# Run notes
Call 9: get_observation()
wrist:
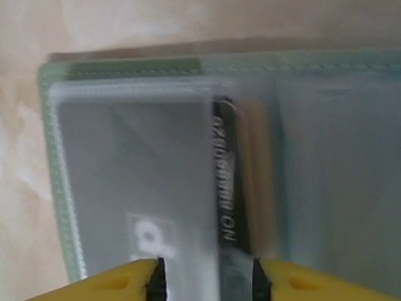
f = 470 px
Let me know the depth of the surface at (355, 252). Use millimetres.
97 millimeters.

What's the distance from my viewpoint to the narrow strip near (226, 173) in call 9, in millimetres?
101 millimeters.

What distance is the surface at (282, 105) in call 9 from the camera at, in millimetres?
95 millimeters.

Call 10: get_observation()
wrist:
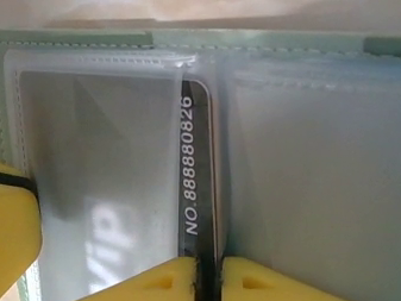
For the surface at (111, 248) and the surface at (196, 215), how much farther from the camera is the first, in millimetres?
23 millimeters.

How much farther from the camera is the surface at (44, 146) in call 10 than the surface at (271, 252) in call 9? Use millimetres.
23 millimeters.

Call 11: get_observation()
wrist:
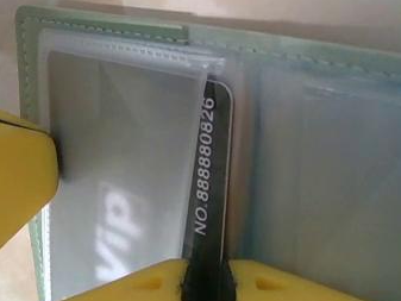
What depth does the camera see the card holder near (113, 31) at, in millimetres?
106 millimeters.

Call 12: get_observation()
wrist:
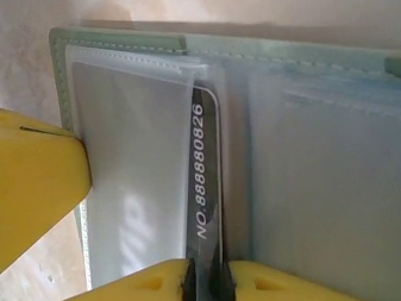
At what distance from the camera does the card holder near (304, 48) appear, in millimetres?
73 millimeters.

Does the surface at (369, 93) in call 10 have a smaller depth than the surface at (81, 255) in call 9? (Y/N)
Y.

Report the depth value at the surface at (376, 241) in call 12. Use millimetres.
73 millimeters.

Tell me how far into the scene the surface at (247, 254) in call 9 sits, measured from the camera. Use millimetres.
104 millimeters.

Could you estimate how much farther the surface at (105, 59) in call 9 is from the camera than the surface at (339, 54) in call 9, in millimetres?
36 millimeters.

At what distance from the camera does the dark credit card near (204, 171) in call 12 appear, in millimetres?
93 millimeters.

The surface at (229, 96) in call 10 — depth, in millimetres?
87 millimeters.

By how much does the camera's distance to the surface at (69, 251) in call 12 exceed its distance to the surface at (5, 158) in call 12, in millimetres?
80 millimeters.

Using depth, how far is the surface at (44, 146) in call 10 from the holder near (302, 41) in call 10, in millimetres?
76 millimeters.

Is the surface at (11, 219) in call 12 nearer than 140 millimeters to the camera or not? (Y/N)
Y.

